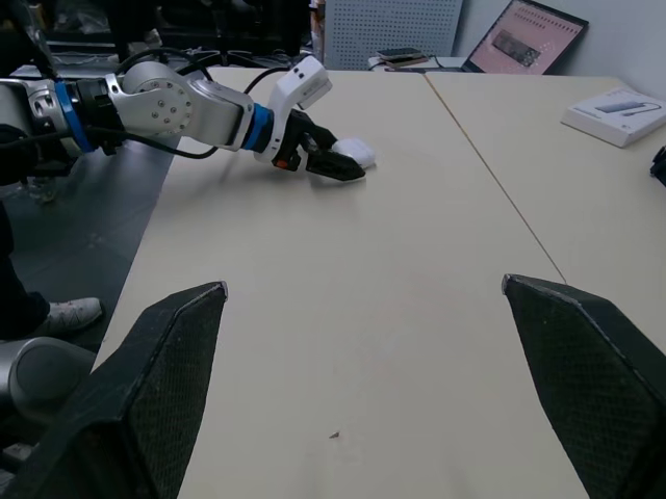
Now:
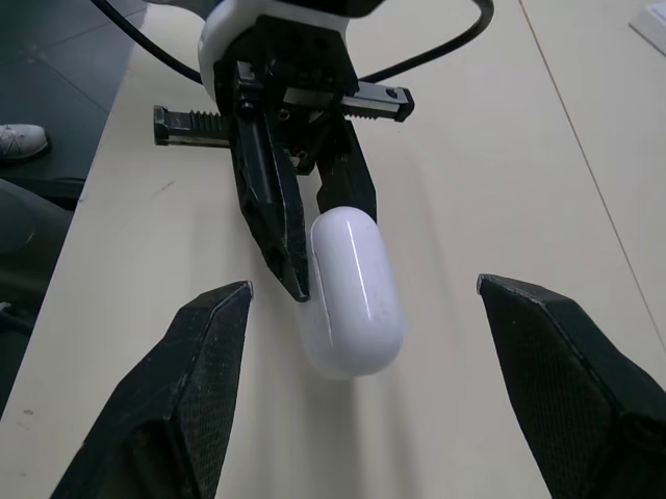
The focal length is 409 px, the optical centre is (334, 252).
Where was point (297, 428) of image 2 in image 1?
out of view
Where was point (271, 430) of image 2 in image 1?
out of view
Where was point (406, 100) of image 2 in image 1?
moved
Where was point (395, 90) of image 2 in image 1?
moved
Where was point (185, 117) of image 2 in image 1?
moved
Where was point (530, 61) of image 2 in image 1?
[475, 167]
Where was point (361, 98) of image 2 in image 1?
moved
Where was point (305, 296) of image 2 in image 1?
moved
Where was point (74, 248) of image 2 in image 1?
hidden
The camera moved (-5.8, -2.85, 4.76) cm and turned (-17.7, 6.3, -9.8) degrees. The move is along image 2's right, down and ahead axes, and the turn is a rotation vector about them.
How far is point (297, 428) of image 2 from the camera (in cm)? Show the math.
Same point in image 1: out of view, so can't triangulate
Estimated depth: about 20.4 cm
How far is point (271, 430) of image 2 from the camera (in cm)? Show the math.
Same point in image 1: out of view, so can't triangulate
Estimated depth: about 20.0 cm
